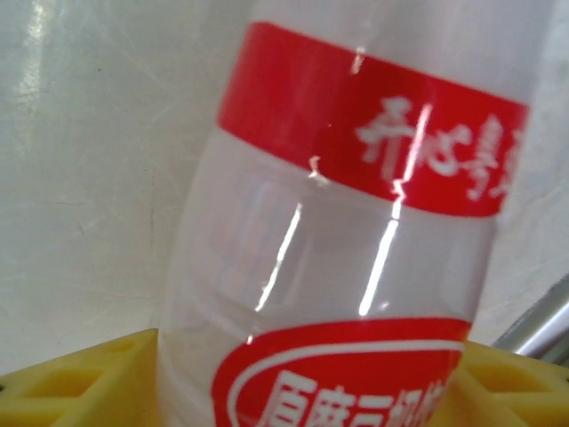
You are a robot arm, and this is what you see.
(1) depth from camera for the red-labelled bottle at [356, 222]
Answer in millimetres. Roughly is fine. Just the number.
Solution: 73
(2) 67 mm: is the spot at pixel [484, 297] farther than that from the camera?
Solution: yes
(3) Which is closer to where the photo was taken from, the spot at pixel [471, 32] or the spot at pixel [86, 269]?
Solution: spot at pixel [471, 32]
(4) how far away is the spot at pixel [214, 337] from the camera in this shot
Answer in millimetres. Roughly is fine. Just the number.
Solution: 65
